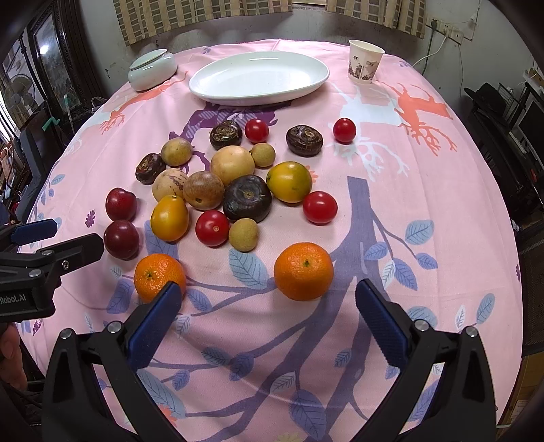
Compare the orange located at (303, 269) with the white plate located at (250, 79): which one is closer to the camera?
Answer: orange
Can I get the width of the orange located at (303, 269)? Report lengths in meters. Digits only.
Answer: 0.044
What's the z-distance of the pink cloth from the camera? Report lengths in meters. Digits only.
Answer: 0.181
